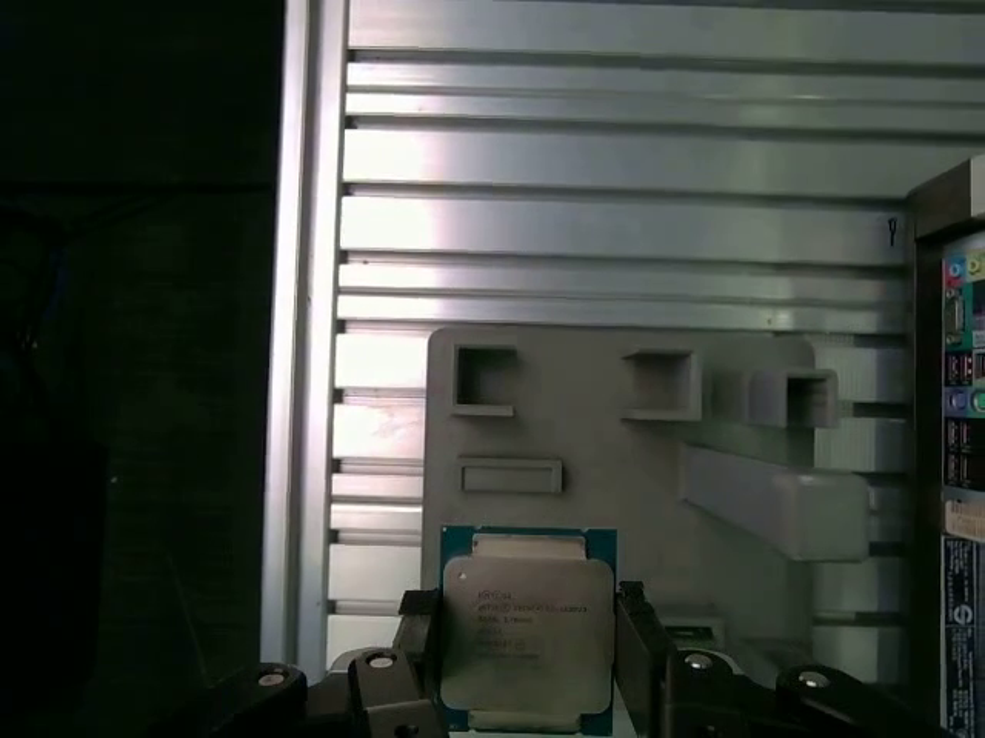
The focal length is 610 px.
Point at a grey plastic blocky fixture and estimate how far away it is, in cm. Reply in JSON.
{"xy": [808, 514], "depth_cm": 20.0}
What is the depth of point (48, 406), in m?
1.152
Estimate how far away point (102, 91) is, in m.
1.214
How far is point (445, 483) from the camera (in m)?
0.339
